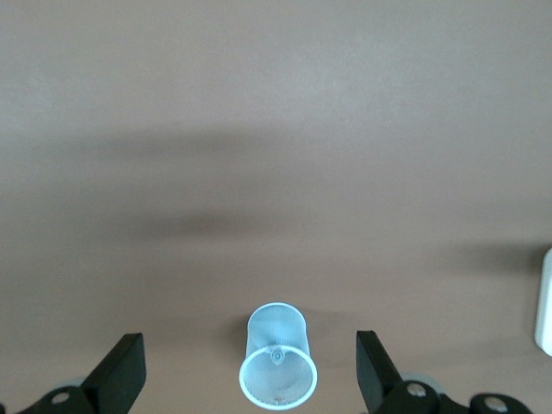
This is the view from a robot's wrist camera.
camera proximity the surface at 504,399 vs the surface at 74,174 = surface at 504,399
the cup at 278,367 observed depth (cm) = 49
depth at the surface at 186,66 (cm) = 41
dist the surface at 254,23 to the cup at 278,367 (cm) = 43
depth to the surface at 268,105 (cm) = 43
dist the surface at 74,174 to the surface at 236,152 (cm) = 21
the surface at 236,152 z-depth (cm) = 44
